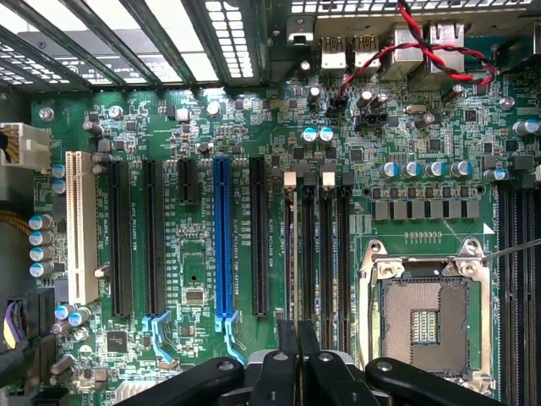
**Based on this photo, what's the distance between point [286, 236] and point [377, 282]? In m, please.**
0.060 m

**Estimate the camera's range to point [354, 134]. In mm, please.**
195 mm

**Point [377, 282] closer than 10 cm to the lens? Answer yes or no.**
no

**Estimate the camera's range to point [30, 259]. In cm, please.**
19.7 cm

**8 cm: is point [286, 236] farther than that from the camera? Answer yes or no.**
yes

